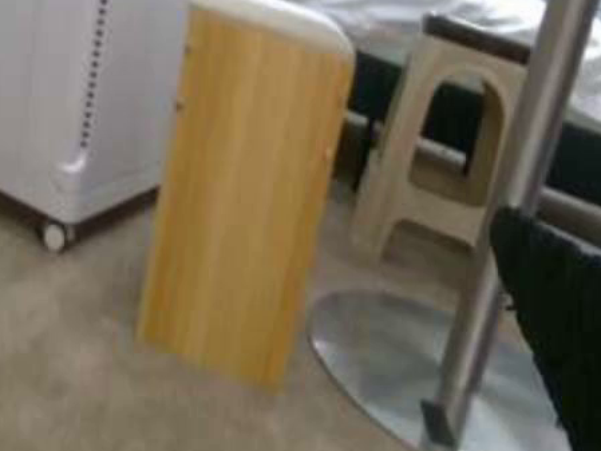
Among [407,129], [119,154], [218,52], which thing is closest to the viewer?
[218,52]

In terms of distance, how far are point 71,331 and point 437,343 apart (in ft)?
2.374

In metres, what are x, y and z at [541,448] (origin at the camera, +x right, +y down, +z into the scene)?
(0.377, 0.268, 1.115)

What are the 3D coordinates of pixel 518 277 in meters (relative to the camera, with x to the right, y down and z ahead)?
(0.041, 0.008, 0.135)

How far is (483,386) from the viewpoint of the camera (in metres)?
1.244

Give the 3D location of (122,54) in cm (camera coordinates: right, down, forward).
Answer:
(-32.7, -24.0, 116.0)

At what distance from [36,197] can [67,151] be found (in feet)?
0.307

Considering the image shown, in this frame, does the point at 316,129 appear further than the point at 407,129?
No

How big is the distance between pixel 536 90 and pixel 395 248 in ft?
2.461

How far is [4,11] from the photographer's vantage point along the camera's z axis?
3.560 feet

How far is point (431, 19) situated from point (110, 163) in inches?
35.04

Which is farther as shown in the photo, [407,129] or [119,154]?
[407,129]

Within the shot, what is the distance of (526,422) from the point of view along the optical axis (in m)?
1.176

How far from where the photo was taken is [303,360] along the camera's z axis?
1.114 m

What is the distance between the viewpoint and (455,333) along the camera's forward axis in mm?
1202

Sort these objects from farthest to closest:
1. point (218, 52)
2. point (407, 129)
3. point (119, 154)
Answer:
point (407, 129) > point (119, 154) > point (218, 52)

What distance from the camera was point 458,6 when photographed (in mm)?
2031

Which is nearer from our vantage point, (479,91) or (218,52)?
(218,52)

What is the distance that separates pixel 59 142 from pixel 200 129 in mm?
327

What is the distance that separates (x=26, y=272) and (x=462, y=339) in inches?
29.81

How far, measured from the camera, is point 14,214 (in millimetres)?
1211

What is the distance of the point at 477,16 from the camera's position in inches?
79.81

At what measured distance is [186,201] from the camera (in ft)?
3.126
